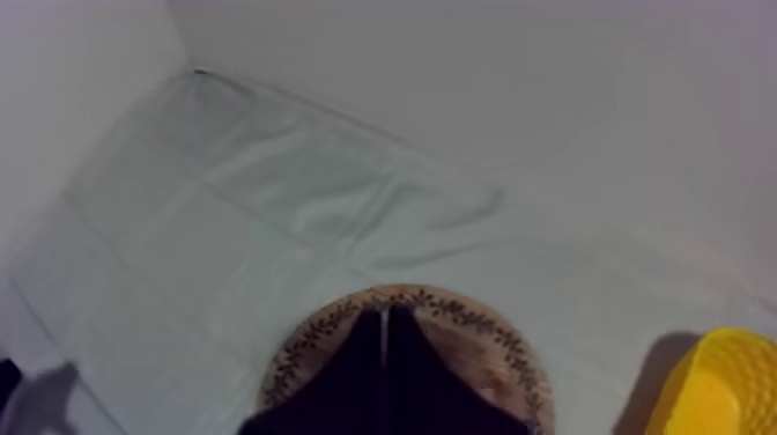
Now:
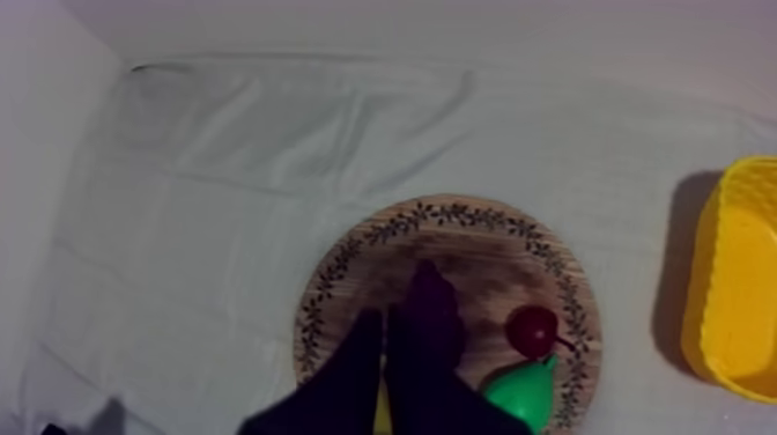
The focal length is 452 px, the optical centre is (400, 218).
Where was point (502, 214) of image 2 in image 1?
[493, 322]
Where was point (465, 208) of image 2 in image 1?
[461, 308]
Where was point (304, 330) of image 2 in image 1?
[279, 368]
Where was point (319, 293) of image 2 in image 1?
[304, 340]
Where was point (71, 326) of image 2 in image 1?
[52, 282]
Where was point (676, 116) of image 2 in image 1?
[675, 276]
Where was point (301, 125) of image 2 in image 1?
[335, 184]
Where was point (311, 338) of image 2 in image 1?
[284, 378]
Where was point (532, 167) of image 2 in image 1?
[532, 288]
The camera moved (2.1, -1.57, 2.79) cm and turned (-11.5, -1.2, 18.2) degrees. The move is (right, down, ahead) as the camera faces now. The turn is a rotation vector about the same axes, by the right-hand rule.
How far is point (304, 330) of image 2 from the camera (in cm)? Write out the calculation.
Same point in image 1: (279, 368)
Lens distortion: too large to triangulate
Depth ≈ 45.0 cm
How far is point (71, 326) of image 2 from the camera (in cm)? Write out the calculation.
Same point in image 1: (52, 282)
Lens distortion: too large to triangulate
Depth ≈ 51.6 cm
